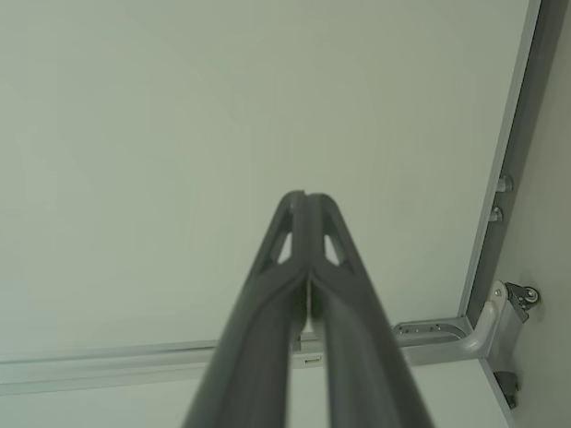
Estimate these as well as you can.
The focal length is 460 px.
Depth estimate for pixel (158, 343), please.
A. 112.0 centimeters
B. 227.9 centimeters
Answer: A
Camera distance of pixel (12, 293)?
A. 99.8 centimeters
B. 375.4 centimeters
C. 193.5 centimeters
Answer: A
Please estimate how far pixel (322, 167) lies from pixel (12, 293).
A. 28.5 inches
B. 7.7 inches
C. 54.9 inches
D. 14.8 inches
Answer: A
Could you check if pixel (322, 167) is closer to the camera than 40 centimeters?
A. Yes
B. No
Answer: B
